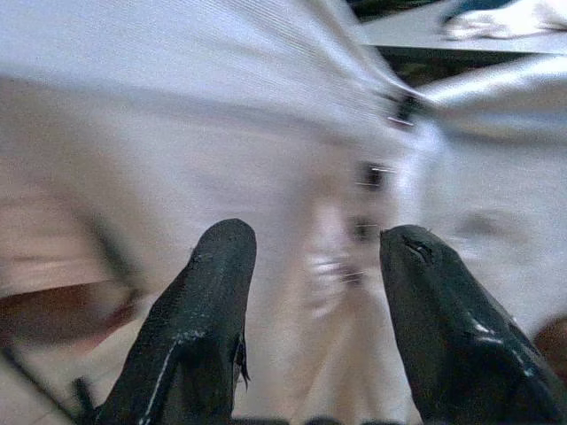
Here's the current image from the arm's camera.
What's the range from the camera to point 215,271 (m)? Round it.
0.07 metres
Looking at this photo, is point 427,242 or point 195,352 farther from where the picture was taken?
point 427,242
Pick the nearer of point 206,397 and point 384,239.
point 206,397
